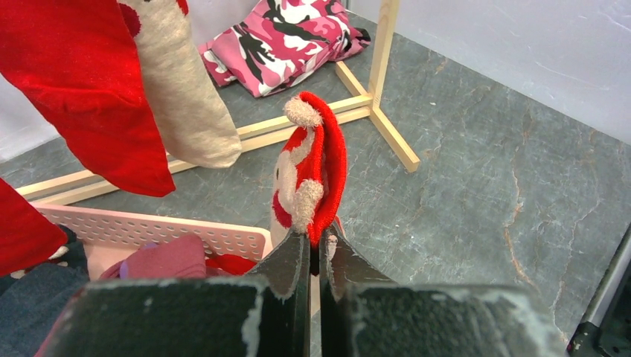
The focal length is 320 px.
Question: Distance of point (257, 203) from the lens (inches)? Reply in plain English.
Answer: 17.5 inches from the camera.

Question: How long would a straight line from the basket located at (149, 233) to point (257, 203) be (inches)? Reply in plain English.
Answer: Looks like 5.5 inches.

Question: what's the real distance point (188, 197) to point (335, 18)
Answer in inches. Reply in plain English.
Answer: I get 17.1 inches.

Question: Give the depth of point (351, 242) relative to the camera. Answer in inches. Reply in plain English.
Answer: Around 16.1 inches.

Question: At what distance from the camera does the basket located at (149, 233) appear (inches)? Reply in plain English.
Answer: It's 14.1 inches away.

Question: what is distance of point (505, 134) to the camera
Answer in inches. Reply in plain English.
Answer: 20.8 inches or so.

